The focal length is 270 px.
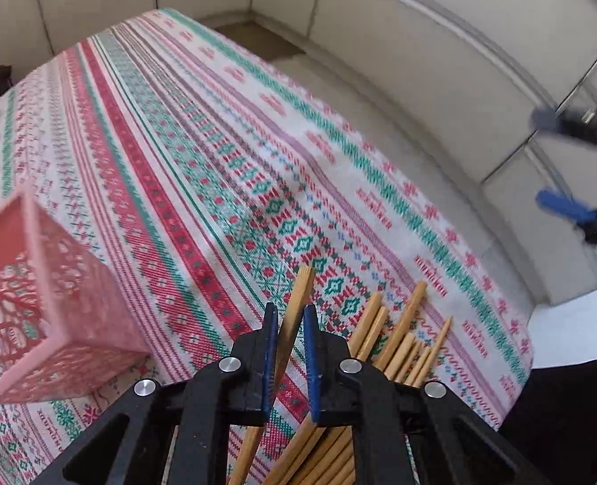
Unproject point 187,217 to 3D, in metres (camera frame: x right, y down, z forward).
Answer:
(-0.071, -0.016, 0.165)

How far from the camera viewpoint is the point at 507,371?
0.16 m

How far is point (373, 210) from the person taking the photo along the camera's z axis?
7.55 inches

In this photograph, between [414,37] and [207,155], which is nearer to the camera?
[207,155]

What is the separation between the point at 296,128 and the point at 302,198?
70 millimetres

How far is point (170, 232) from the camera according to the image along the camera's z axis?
0.16m

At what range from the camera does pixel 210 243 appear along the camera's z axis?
161 millimetres

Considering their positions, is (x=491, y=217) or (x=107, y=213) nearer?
(x=107, y=213)

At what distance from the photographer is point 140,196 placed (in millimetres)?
166

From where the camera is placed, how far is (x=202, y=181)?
0.585 ft

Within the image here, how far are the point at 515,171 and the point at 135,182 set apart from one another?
0.76m

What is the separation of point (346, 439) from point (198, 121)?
251mm

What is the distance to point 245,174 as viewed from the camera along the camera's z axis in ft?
0.61

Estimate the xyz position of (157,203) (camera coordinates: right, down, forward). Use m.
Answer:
(-0.095, -0.027, 0.166)

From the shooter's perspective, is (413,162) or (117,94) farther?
(413,162)

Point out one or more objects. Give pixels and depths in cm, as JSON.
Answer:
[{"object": "single chopstick", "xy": [293, 311], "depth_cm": 10.6}, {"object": "tabletop", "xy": [204, 156], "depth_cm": 18.7}]

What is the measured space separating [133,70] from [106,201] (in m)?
0.18

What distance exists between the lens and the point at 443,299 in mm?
173
